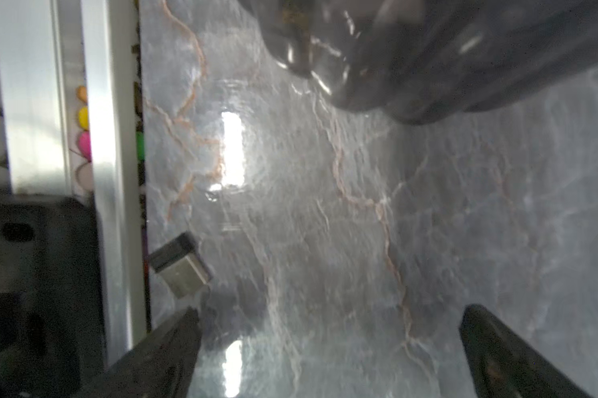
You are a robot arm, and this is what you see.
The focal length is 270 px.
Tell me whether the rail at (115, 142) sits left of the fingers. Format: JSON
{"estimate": true}
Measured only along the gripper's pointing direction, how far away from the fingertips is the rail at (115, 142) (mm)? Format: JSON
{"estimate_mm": 29}
